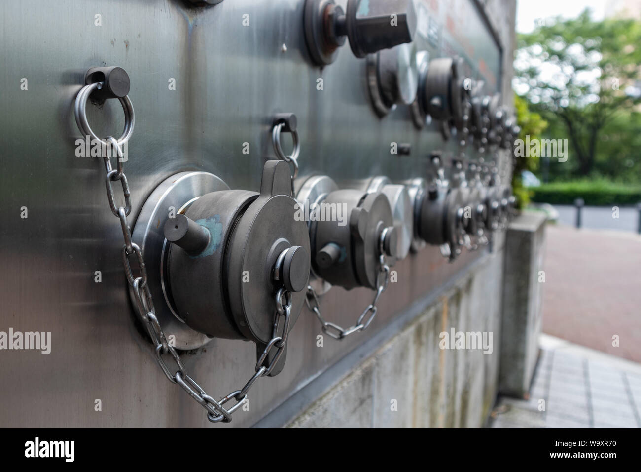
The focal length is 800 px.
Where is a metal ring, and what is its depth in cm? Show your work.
Location: (86, 123)
Opposite edges: (76, 101), (132, 130)
Size in the image = sqrt((132 - 76)^2 + (130 - 101)^2) = 63 px
Real size: about 3.4 cm
Depth = focal length * real size / size in the image = 800 * 3.4 / 63 = 43.2 cm
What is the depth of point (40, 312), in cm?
42.4
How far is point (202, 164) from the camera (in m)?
0.525
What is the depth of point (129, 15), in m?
0.461
